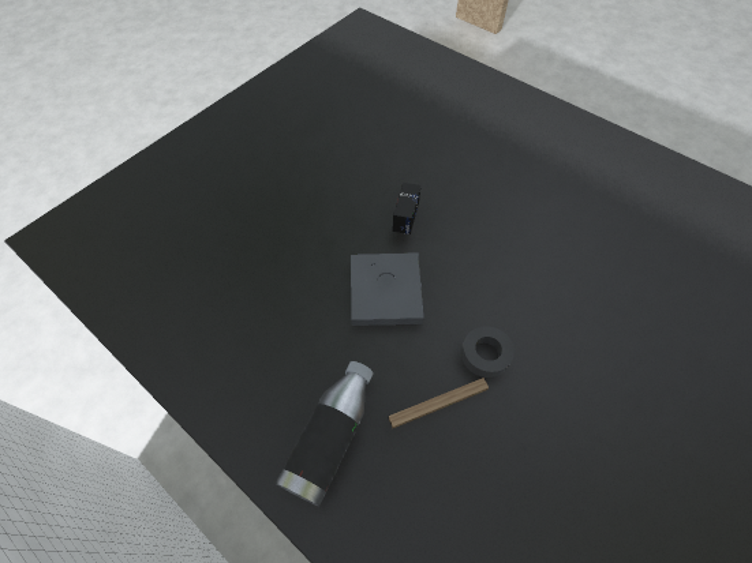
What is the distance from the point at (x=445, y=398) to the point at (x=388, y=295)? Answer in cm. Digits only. 15.1
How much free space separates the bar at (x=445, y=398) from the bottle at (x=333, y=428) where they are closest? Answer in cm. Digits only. 3.0
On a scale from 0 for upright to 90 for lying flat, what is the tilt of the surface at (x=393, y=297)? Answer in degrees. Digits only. 90
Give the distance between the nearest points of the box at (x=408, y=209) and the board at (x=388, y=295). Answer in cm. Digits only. 4.4
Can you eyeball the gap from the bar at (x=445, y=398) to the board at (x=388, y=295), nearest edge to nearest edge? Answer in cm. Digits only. 9.7
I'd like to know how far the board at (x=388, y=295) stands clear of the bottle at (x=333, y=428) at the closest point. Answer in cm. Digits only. 6.4
